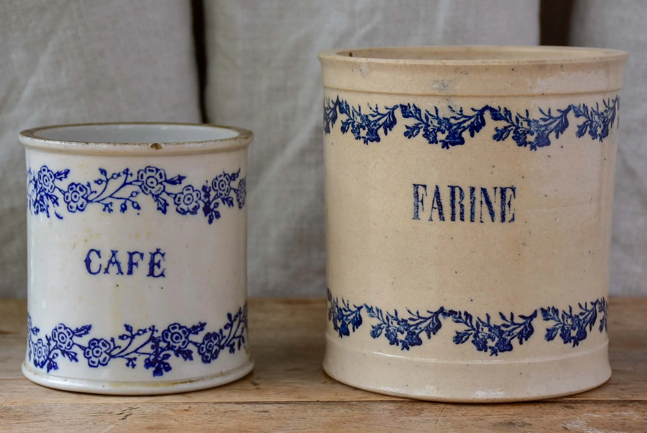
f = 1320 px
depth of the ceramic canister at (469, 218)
60.9 cm
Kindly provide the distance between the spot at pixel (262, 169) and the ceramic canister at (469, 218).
24.5 cm
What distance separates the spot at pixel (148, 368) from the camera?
63.0 cm
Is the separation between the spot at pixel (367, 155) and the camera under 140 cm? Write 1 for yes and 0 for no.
1
